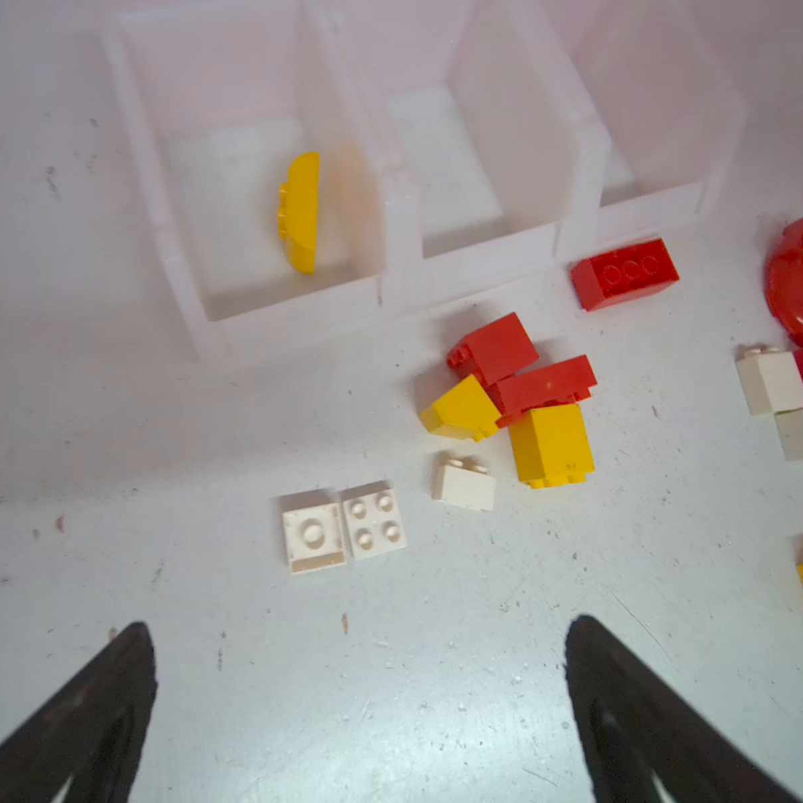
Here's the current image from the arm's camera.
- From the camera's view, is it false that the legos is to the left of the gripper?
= yes
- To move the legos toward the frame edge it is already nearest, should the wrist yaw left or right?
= left
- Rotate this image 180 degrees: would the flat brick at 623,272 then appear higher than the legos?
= no
